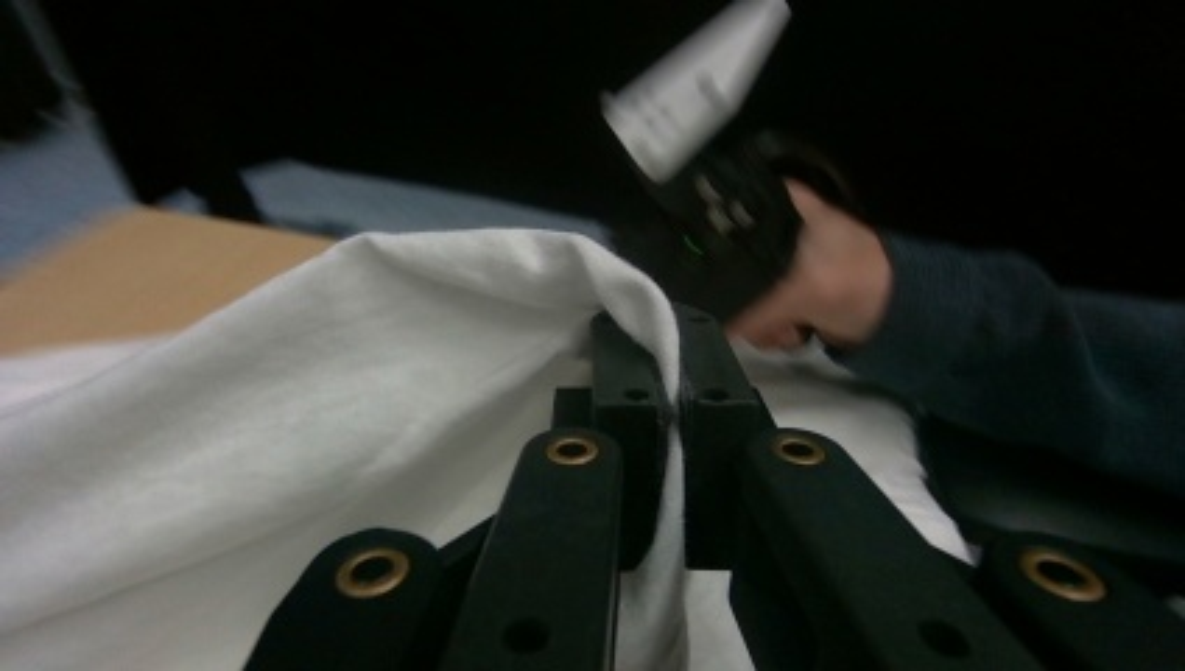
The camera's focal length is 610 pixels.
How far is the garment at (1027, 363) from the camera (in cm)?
32.7
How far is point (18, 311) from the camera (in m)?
0.401
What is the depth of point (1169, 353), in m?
0.293
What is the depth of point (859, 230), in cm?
29.2
